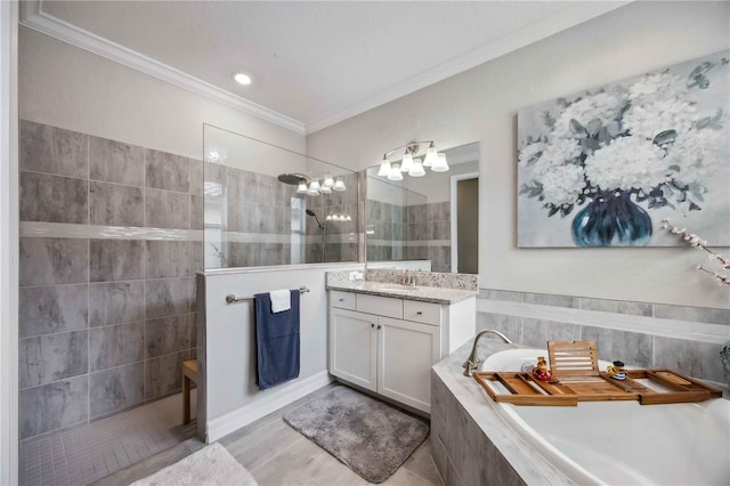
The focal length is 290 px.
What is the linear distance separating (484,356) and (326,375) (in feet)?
4.49

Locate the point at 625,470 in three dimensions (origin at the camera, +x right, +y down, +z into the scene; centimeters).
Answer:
(116, 102, 128)

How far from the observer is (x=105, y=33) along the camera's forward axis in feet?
6.35

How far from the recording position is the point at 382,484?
146 cm

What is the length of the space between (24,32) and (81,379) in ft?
7.34

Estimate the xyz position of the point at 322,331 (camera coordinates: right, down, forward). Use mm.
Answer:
(-369, 763, 2469)

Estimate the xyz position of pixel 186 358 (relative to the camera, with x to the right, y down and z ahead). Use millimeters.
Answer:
(-1521, 987, 2438)

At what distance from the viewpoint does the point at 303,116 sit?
127 inches

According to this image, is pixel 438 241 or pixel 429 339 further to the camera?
pixel 438 241

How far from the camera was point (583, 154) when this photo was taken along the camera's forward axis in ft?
5.68

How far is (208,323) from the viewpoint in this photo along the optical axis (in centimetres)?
178

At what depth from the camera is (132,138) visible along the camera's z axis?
7.16ft

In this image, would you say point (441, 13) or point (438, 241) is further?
point (438, 241)

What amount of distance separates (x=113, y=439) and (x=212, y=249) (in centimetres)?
133

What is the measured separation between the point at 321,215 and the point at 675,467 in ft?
8.39

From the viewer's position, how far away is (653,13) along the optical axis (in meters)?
1.57

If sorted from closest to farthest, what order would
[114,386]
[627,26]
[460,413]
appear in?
[460,413], [627,26], [114,386]

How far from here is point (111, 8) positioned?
1.74 metres

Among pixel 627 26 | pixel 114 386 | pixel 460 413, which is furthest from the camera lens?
pixel 114 386

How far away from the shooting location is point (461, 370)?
1.60 metres

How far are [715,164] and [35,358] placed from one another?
394 centimetres

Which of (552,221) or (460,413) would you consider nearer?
(460,413)

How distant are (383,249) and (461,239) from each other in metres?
0.81
